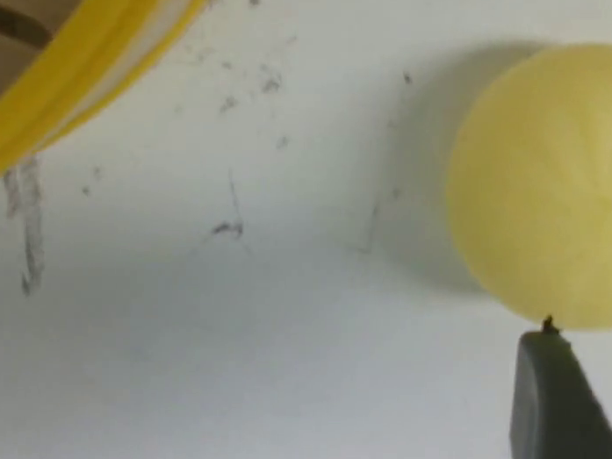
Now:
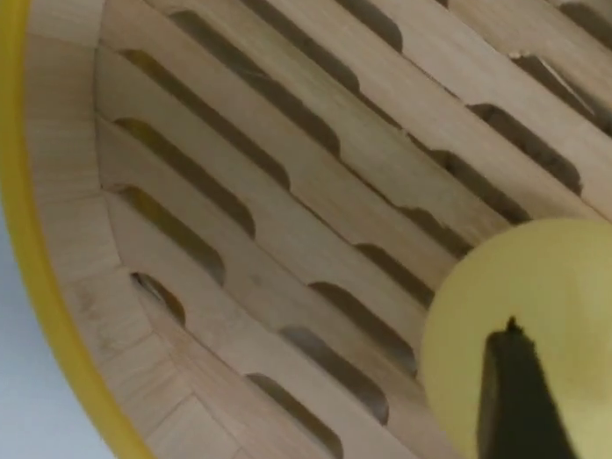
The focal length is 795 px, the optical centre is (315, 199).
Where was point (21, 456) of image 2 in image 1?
out of view
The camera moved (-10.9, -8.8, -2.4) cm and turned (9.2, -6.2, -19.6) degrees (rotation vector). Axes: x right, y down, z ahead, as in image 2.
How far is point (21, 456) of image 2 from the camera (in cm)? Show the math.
In image 1: out of view, so can't triangulate
Estimated depth ≈ 23.3 cm
